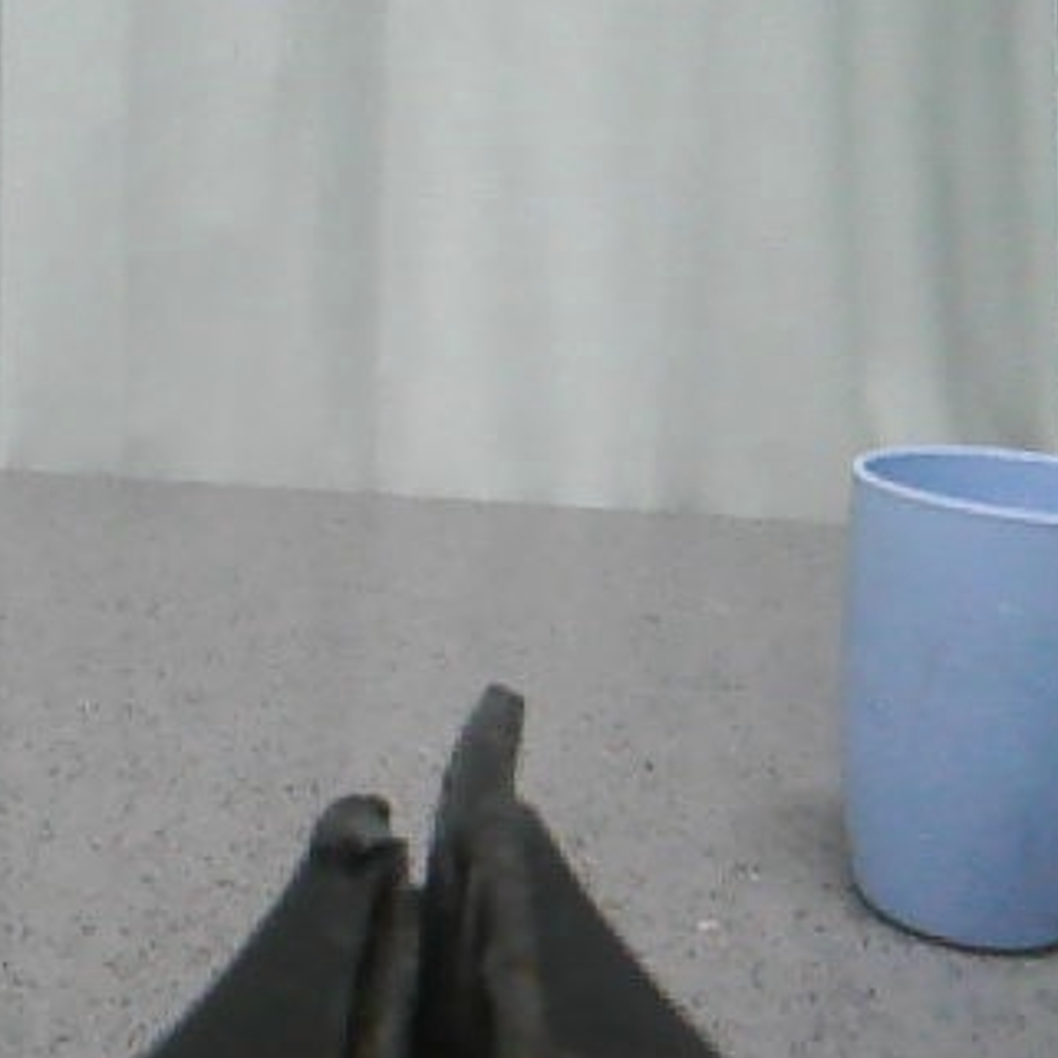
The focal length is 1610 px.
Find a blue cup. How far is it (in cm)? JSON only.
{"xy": [1020, 585], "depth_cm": 34.4}
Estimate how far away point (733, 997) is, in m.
0.351
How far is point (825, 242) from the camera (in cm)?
76.8
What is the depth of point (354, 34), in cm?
74.8
